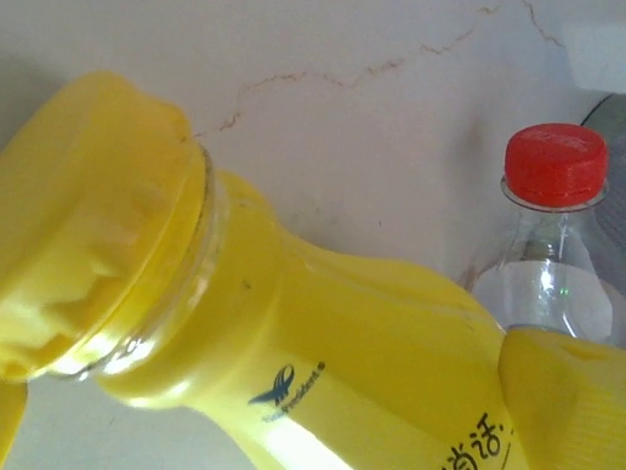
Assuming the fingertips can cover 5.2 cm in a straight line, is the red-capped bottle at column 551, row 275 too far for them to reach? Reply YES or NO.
YES

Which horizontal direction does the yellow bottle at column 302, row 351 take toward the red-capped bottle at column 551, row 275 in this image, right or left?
right

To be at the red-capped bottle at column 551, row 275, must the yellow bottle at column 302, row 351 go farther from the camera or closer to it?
farther

